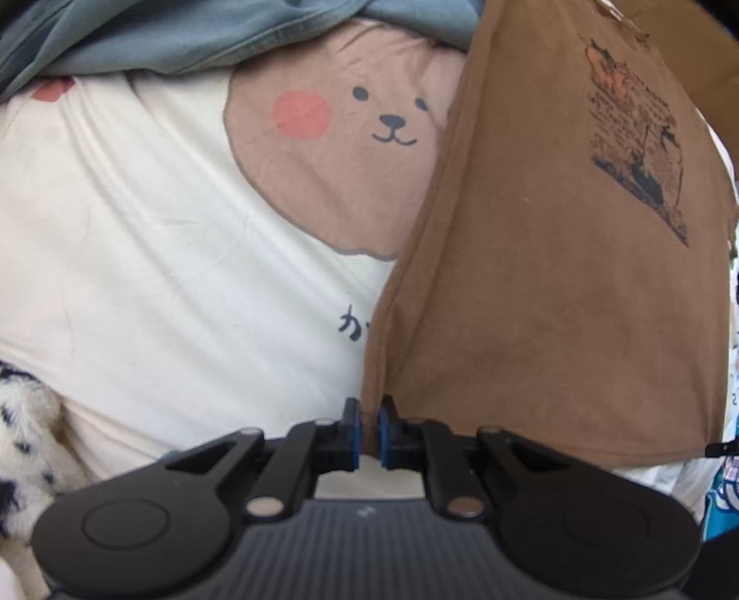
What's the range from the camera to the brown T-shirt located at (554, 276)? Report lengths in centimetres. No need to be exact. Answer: 20 centimetres
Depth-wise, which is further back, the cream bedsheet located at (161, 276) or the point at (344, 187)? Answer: the point at (344, 187)
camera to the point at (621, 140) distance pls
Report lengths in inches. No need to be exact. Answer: 9 inches
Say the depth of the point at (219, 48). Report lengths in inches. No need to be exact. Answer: 5 inches
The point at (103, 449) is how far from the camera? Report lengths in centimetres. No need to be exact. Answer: 14 centimetres
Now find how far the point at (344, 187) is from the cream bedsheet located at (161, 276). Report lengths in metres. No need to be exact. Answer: 0.11 metres
